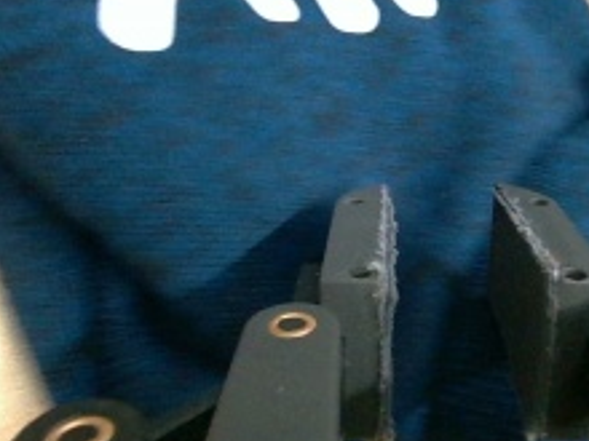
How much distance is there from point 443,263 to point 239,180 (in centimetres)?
4.6

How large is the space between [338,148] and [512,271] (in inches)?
1.78

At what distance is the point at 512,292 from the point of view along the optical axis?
0.087 m

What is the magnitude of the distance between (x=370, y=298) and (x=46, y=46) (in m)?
0.066

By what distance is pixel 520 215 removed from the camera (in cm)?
9.0

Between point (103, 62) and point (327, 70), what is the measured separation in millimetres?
45

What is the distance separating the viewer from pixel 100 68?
0.099m

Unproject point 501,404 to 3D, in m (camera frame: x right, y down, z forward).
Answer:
(0.035, 0.031, 0.094)

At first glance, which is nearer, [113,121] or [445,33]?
[113,121]

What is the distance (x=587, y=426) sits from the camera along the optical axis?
2.97 inches

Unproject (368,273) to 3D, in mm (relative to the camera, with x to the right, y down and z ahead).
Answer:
(10, 7, 78)

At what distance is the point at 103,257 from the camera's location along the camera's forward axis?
9.8cm

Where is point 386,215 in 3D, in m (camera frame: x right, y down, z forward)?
(0.016, -0.001, 0.097)

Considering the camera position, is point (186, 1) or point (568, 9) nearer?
point (186, 1)

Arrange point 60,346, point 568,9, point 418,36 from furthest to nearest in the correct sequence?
1. point 568,9
2. point 418,36
3. point 60,346

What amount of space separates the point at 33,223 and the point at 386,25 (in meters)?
0.097

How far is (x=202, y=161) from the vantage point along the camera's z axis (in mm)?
100

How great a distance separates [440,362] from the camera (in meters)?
0.106

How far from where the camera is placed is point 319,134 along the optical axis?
11.5 cm

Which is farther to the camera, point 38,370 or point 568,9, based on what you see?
point 568,9

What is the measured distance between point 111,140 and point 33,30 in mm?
22

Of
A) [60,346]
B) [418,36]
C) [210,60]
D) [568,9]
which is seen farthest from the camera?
[568,9]

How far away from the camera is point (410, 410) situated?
0.100 m
